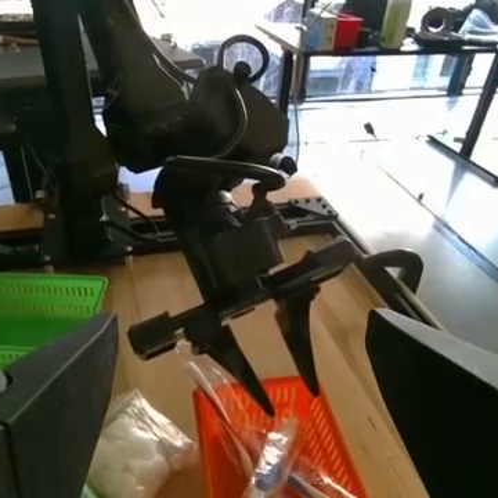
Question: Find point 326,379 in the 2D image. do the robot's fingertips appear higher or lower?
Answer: Higher

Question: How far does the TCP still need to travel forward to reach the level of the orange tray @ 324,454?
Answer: 0.187 metres

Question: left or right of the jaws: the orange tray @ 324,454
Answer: Right

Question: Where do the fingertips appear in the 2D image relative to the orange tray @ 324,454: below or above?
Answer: Above

